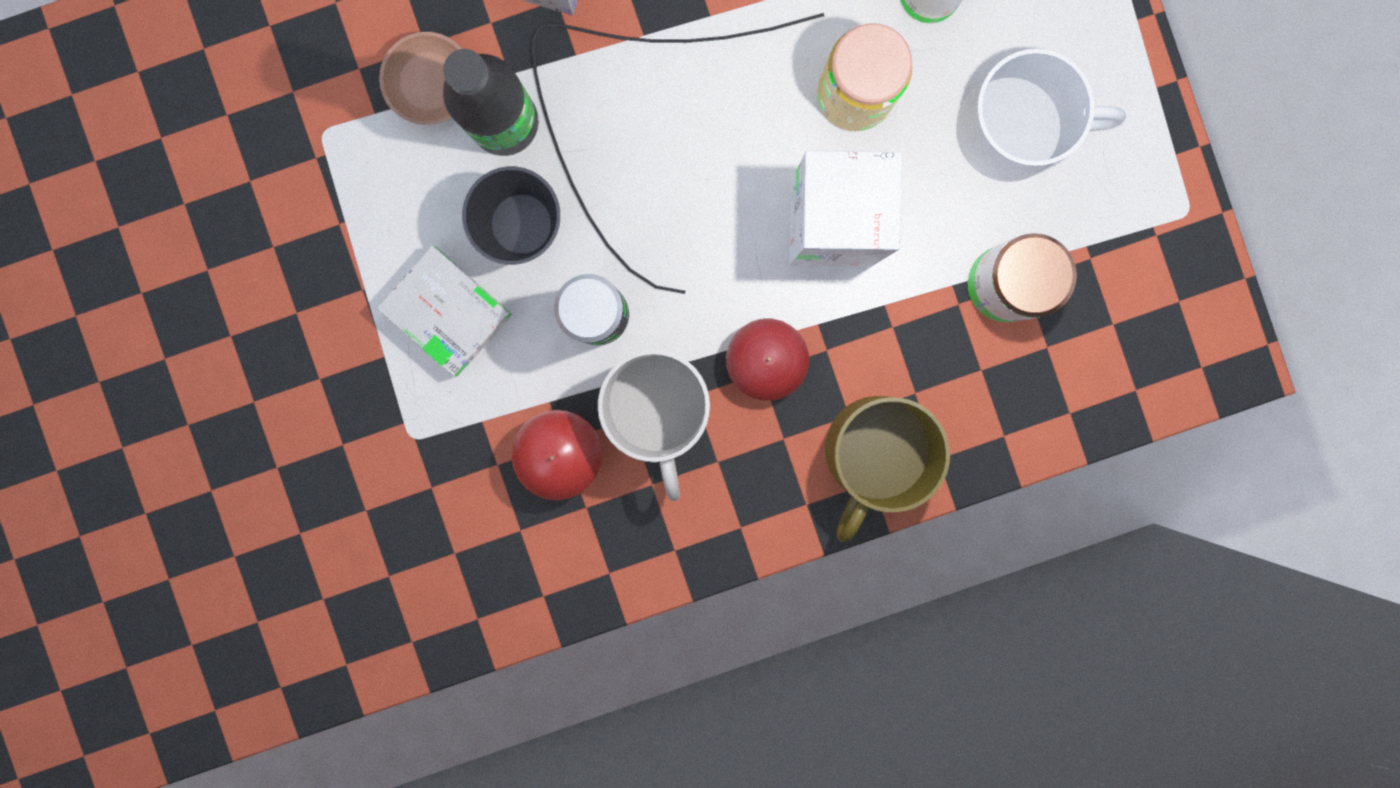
Prompt: Say whether the bottle at pixel <489, 102> is located less than 1.6 ft from the camera that shot this.
a: Yes b: No
Response: b: No

Prompt: Say whether the can at pixel <591, 310> is located less than 9 ft from the camera that shot this.
a: Yes b: No
Response: a: Yes

Prompt: Say whether the mug at pixel <654, 409> is located less than 10 ft from the camera that shot this.
a: Yes b: No
Response: a: Yes

